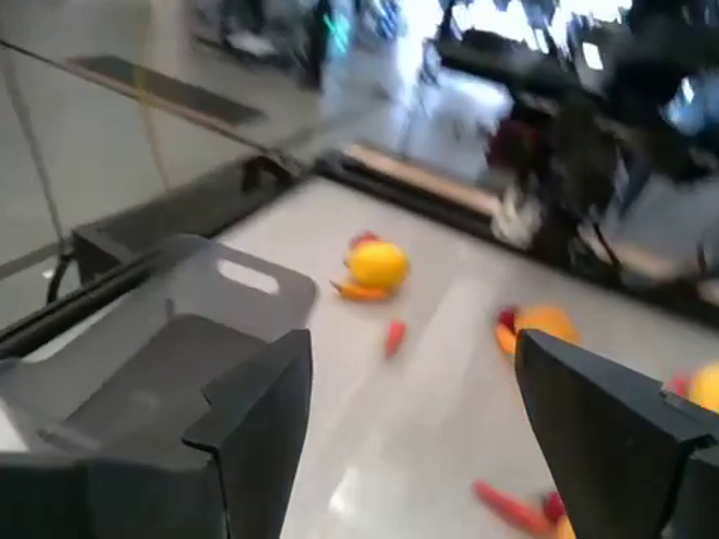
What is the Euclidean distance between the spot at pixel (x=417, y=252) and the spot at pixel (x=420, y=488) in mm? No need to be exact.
About 333 millimeters
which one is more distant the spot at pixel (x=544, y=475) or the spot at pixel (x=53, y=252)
The spot at pixel (x=53, y=252)
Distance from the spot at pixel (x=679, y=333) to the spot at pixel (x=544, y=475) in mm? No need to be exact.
About 341 millimeters
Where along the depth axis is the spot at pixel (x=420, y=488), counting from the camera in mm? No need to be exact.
About 353 millimeters
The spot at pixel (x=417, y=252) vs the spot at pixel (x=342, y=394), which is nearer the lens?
The spot at pixel (x=342, y=394)
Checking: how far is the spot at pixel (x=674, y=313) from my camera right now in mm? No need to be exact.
About 631 millimeters
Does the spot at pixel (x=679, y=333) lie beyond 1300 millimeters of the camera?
No
